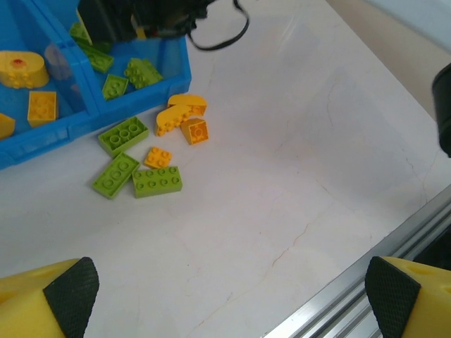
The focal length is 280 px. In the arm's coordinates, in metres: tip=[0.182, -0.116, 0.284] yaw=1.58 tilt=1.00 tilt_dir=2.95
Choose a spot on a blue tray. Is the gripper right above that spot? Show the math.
Blue tray: at (85, 112)
Going straight down, the gripper lands at: (161, 310)
Offset right in the picture ≈ -0.124 m
Offset up in the picture ≈ 0.221 m
Picture right, in the arm's axes = (cos(yaw), sin(yaw)) = (cos(1.58), sin(1.58)) = (-0.009, 1.000)
Picture up, in the arm's axes = (-sin(yaw), cos(yaw)) = (-1.000, -0.009)
Move = offset right · picture right + offset up · picture up = -0.124 · (-0.009, 1.000) + 0.221 · (-1.000, -0.009) = (-0.220, -0.126) m
Target = tip + move = (0.182, -0.116) + (-0.220, -0.126) = (-0.038, -0.242) m
Length of the move = √((-0.220)² + (-0.126)²) = 0.254 m
Lined up (within 0.02 m)? 0.254 ≥ 0.02, so no
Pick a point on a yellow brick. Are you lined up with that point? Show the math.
Yellow brick: at (43, 103)
Going straight down, the gripper lands at: (161, 310)
Offset right in the picture ≈ -0.190 m
Offset up in the picture ≈ 0.250 m
Picture right, in the arm's axes = (cos(yaw), sin(yaw)) = (cos(1.58), sin(1.58)) = (-0.009, 1.000)
Picture up, in the arm's axes = (-sin(yaw), cos(yaw)) = (-1.000, -0.009)
Move = offset right · picture right + offset up · picture up = -0.190 · (-0.009, 1.000) + 0.250 · (-1.000, -0.009) = (-0.248, -0.192) m
Target = tip + move = (0.182, -0.116) + (-0.248, -0.192) = (-0.066, -0.308) m
Length of the move = √((-0.248)² + (-0.192)²) = 0.314 m
Lined up (within 0.02 m)? 0.314 ≥ 0.02, so no
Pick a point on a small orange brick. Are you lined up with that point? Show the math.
Small orange brick: at (158, 158)
Going straight down, the gripper lands at: (161, 310)
Offset right in the picture ≈ -0.025 m
Offset up in the picture ≈ 0.197 m
Picture right, in the arm's axes = (cos(yaw), sin(yaw)) = (cos(1.58), sin(1.58)) = (-0.009, 1.000)
Picture up, in the arm's axes = (-sin(yaw), cos(yaw)) = (-1.000, -0.009)
Move = offset right · picture right + offset up · picture up = -0.025 · (-0.009, 1.000) + 0.197 · (-1.000, -0.009) = (-0.197, -0.027) m
Target = tip + move = (0.182, -0.116) + (-0.197, -0.027) = (-0.015, -0.143) m
Length of the move = √((-0.197)² + (-0.027)²) = 0.199 m
Lined up (within 0.02 m)? 0.199 ≥ 0.02, so no
